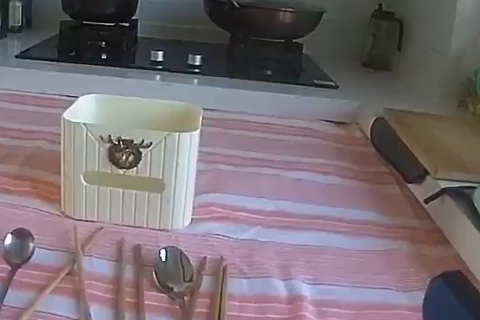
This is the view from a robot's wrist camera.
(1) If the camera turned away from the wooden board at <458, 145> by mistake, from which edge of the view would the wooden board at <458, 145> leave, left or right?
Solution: Right.
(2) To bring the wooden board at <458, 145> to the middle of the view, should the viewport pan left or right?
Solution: Right.
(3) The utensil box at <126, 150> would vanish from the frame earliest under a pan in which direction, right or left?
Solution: Right.
